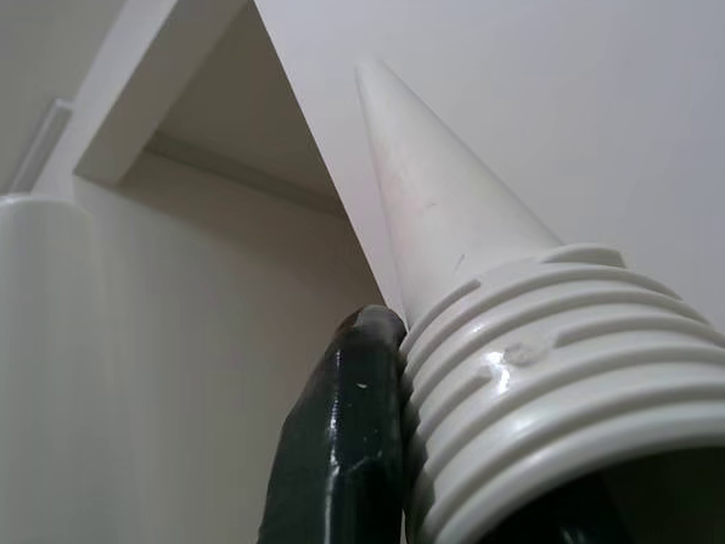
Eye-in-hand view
sensor-to-surface at (x=583, y=291) distance:
61 mm
closest to lens, the surface at (x=534, y=392) or the surface at (x=224, y=6):
the surface at (x=534, y=392)
the surface at (x=650, y=296) distance from viewpoint:
63 mm
the surface at (x=187, y=48)-the surface at (x=422, y=191) closer to camera:
the surface at (x=422, y=191)
depth reading for the surface at (x=195, y=351):
809 mm
est. distance the surface at (x=195, y=351) to the surface at (x=224, y=6):
556 mm
the surface at (x=650, y=296) to the surface at (x=422, y=191) dist:
45 mm
